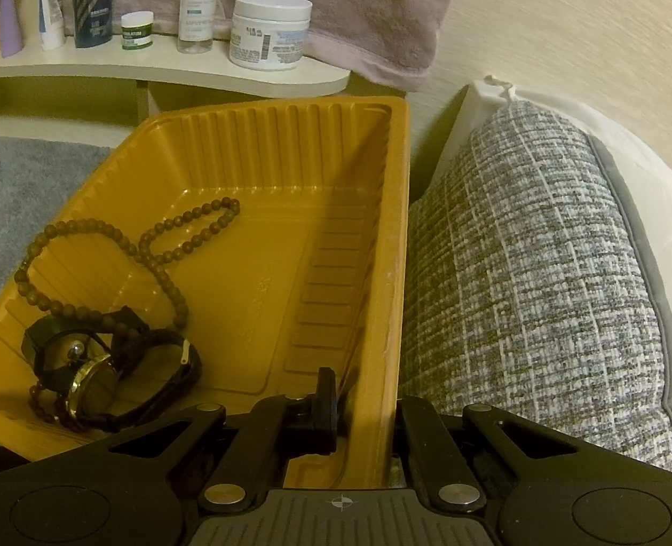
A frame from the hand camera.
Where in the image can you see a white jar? (270, 32)
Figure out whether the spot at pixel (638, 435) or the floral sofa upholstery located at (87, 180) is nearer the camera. floral sofa upholstery not found
